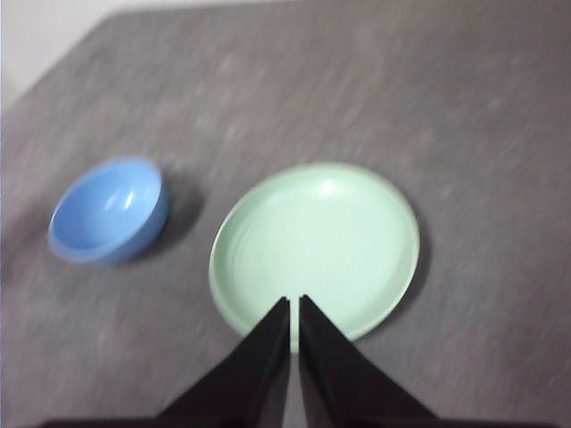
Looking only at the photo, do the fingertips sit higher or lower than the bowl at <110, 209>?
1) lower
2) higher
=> 1) lower
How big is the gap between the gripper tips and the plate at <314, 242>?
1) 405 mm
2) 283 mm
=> 2) 283 mm
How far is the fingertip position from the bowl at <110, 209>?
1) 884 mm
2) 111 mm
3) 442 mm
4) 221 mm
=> 3) 442 mm
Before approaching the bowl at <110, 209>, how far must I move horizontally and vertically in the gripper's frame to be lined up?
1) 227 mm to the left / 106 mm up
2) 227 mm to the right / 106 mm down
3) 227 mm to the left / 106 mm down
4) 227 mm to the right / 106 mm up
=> 3) 227 mm to the left / 106 mm down
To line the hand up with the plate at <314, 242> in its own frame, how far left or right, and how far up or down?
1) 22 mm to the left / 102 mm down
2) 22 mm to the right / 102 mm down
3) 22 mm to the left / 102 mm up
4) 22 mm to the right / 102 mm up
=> 2) 22 mm to the right / 102 mm down
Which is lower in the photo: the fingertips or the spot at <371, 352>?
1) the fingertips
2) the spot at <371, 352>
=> 2) the spot at <371, 352>
